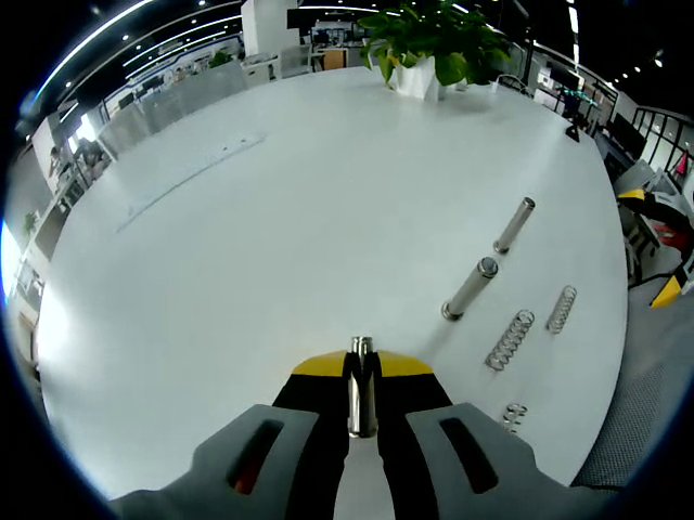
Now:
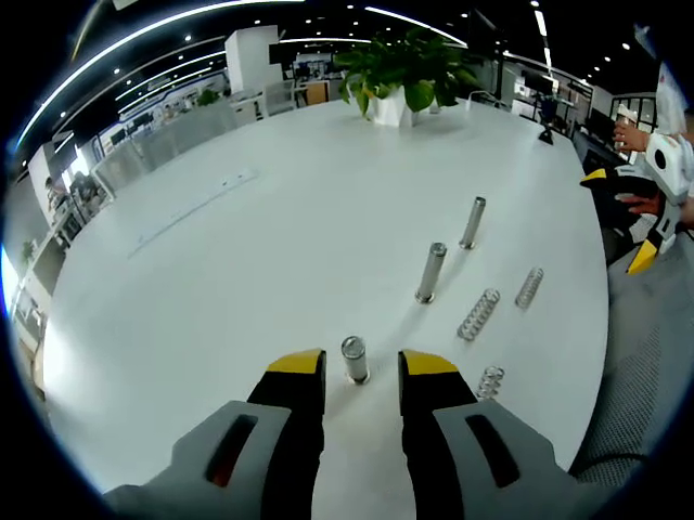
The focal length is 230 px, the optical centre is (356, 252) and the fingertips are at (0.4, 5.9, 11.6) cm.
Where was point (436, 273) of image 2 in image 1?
[476, 292]
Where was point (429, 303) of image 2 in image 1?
[458, 321]
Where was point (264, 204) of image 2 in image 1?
[270, 173]
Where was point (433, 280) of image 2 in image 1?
[470, 298]
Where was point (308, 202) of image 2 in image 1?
[321, 174]
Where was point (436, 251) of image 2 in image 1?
[484, 270]
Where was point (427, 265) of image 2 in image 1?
[467, 281]
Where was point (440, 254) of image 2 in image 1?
[489, 274]
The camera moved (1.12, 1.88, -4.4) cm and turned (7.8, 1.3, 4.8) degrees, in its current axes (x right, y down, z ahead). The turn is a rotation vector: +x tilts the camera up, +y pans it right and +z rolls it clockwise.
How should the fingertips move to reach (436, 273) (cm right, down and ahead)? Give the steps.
In image 1: (476, 292)
Lens distortion: too large to triangulate
Depth ≈ 15.7 cm
Right of the camera ≈ 5.7 cm
Down from the camera ≈ 1.5 cm
Offset = (right, down, depth) − fingertips = (5.7, 1.5, 15.7) − (0.4, 5.9, 11.6) = (5.3, -4.4, 4.1) cm
Between the fingers? no
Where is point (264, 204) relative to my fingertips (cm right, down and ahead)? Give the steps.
In image 1: (270, 173)
Lens distortion: too large to triangulate
Depth ≈ 30.4 cm
Right of the camera ≈ -13.1 cm
Down from the camera ≈ -6.9 cm
Offset = (right, down, depth) − fingertips = (-13.1, -6.9, 30.4) − (0.4, 5.9, 11.6) = (-13.5, -12.8, 18.8) cm
Between the fingers? no
